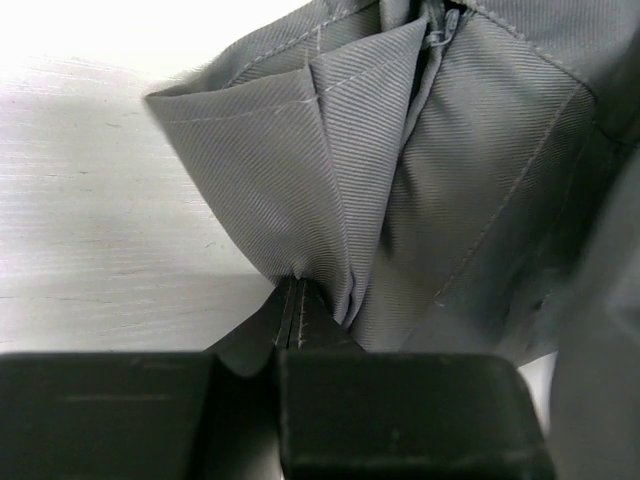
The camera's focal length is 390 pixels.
[request] Now find how far the point at [370, 280] is from the point at [587, 197]. (Unit: inches) Format: JSON
[reply] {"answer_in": 3.3}
[request] The point at [349, 450] is how far from the camera, in inches? Format: JSON
[reply] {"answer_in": 1.1}
[request] What is the depth value of the point at [77, 312], in inches? Format: JSON
[reply] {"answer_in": 4.8}
[request] What is the depth value of the point at [370, 280], in inches? Format: JSON
[reply] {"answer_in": 6.0}
[request] The point at [587, 197] is how far from the camera, in inches? Format: JSON
[reply] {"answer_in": 5.5}
[request] Say the depth of the point at [459, 381]. (Unit: inches) Format: JSON
[reply] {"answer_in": 1.2}
[request] What depth does the camera see the point at [389, 305] at, in inches? Format: JSON
[reply] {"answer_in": 6.1}
[request] Estimate the distance from the camera to the point at [477, 57]. (Unit: inches) Format: JSON
[reply] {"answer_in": 4.5}
